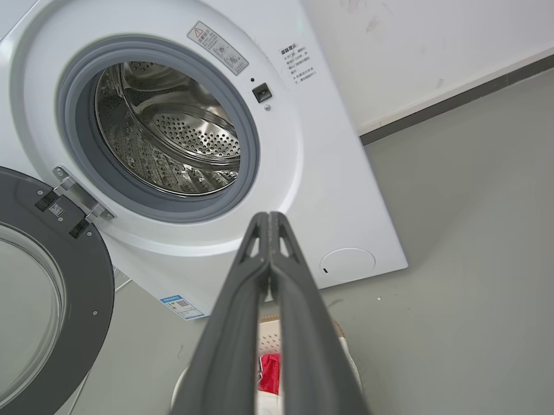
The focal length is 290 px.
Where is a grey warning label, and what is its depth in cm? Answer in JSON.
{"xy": [218, 47], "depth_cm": 37.9}
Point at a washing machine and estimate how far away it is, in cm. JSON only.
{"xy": [341, 190], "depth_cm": 48.3}
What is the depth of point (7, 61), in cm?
40.5
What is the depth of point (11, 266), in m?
0.46
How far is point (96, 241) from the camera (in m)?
0.56
